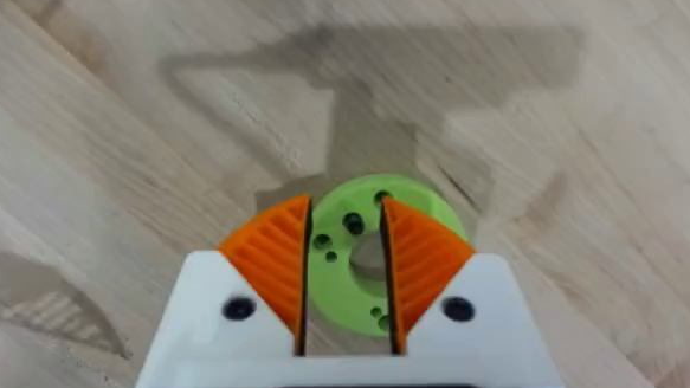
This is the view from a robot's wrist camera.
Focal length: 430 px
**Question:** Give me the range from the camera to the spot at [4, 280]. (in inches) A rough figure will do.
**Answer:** 9

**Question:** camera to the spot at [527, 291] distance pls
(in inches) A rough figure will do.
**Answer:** 10

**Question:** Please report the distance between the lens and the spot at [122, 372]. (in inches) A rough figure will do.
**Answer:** 10

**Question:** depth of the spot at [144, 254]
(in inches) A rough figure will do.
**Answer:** 9

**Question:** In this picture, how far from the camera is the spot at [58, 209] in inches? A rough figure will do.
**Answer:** 9

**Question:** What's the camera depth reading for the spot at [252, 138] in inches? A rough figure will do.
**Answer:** 9

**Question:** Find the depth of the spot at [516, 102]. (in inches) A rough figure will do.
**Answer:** 9

